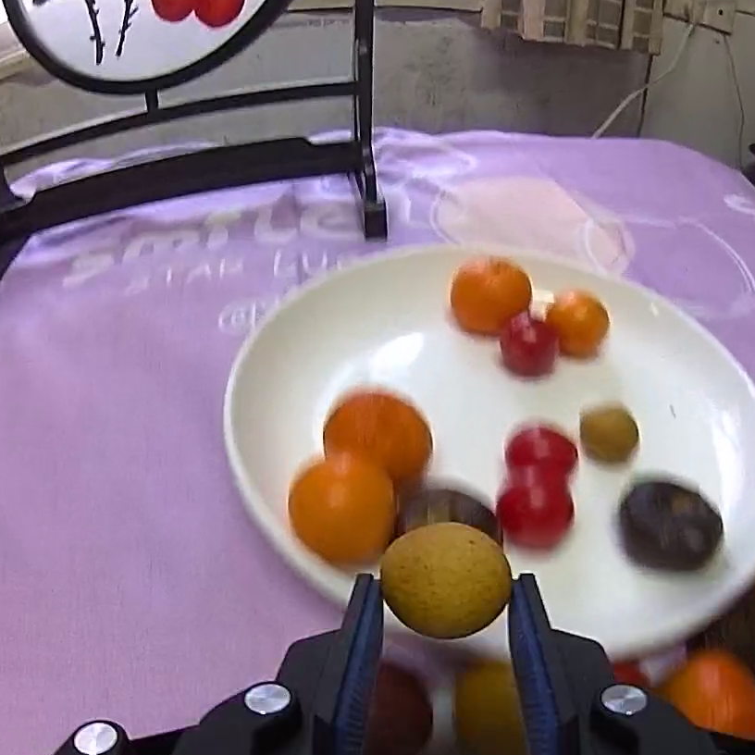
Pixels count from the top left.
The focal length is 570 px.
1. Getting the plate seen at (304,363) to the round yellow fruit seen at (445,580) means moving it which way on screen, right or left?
Right.
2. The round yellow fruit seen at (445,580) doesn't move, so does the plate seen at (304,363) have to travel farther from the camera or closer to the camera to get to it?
Closer.
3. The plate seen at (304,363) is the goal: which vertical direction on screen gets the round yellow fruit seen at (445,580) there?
Up.
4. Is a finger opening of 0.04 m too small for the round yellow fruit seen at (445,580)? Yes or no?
No.
